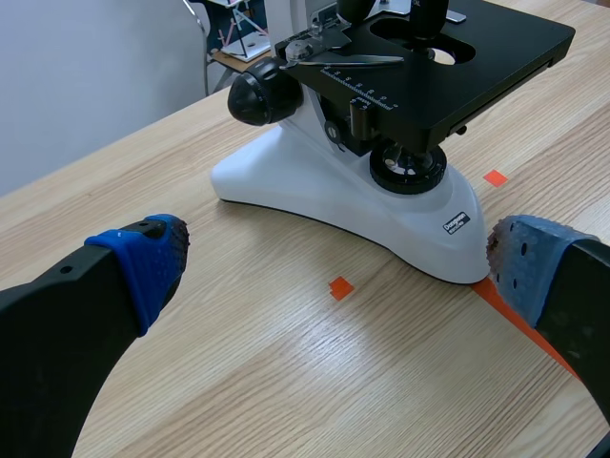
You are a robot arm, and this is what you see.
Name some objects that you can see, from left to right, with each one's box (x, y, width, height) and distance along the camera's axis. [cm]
white microscope: [212, 0, 363, 283], 21.3 cm
orange tape piece: [330, 277, 25, 24], 34.9 cm
orange tape piece: [472, 278, 107, 100], 32.9 cm
orange tape piece: [484, 170, 24, 17], 40.7 cm

